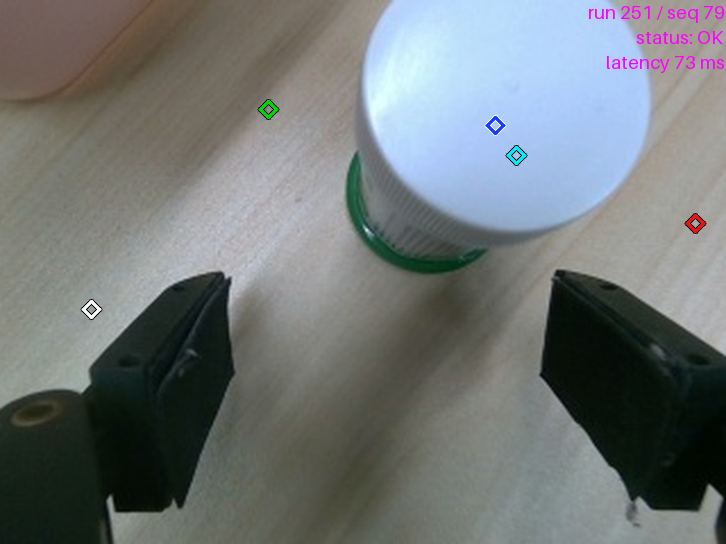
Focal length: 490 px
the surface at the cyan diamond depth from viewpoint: 66 millimeters
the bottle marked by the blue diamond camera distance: 66 millimeters
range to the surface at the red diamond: 130 millimeters
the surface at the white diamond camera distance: 112 millimeters
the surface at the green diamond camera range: 122 millimeters
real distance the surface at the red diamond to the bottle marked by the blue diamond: 93 millimeters
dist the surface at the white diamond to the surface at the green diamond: 64 millimeters
